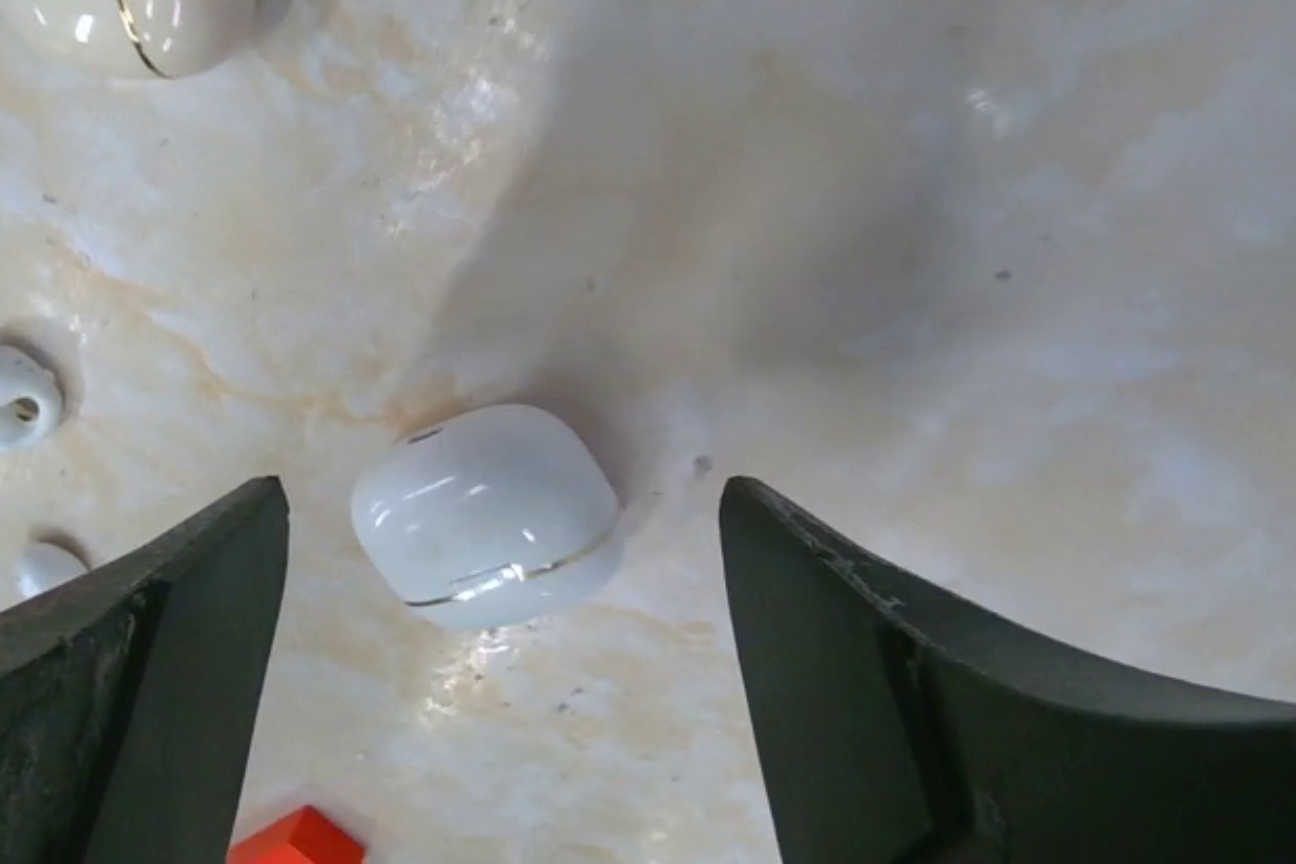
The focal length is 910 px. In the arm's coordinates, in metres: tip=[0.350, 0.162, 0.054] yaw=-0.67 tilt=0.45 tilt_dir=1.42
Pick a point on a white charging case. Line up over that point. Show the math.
White charging case: pixel (481, 506)
Where the gripper would land: (551, 386)
Error right in the picture ≈ -0.010 m
Error up in the picture ≈ -0.018 m
Picture right, in the arm's axes = (cos(yaw), sin(yaw)) = (cos(-0.67), sin(-0.67)) = (0.784, -0.621)
Picture up, in the arm's axes = (-sin(yaw), cos(yaw)) = (0.621, 0.784)
Move = error right × picture right + error up × picture up = -0.010 × (0.784, -0.621) + (-0.018) × (0.621, 0.784) = (-0.019, -0.008) m
Target = tip + move = (0.350, 0.162) + (-0.019, -0.008) = (0.331, 0.154) m
Distance to move = √((-0.019)² + (-0.008)²) = 0.021 m
Lined up to begin with (within 0.02 m)? 0.021 ≥ 0.02, so no
